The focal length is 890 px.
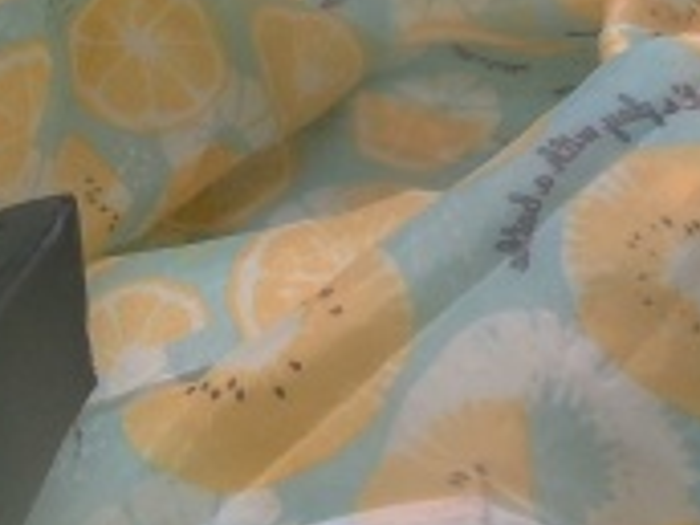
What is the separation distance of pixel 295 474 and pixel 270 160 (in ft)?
0.452

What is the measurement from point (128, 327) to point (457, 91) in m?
0.129

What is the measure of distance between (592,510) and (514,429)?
0.015m

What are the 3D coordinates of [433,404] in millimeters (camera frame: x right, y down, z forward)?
(12, 20, 129)

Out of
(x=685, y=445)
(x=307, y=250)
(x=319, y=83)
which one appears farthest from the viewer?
(x=319, y=83)

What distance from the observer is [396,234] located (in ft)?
0.473

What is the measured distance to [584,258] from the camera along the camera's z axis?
0.454 ft

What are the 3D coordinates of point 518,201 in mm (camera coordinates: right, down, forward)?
(27, -10, 143)

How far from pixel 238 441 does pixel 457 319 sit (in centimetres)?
3.7

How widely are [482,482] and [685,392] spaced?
0.035 meters

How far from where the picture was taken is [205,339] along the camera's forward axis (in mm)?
170

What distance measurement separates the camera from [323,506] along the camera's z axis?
124 millimetres

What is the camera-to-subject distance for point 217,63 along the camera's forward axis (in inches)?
8.67

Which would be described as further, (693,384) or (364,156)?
(364,156)

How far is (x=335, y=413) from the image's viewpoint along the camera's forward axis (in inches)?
5.16

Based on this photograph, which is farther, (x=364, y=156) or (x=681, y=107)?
(x=364, y=156)

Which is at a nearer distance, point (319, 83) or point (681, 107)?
point (681, 107)

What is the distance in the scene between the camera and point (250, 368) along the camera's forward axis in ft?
0.434

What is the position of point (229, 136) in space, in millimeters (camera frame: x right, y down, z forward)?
(-31, -33, 226)

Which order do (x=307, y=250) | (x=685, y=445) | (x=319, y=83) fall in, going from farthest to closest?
(x=319, y=83)
(x=307, y=250)
(x=685, y=445)

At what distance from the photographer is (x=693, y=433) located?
132mm

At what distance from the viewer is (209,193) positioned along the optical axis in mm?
242

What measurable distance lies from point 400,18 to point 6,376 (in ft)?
0.603
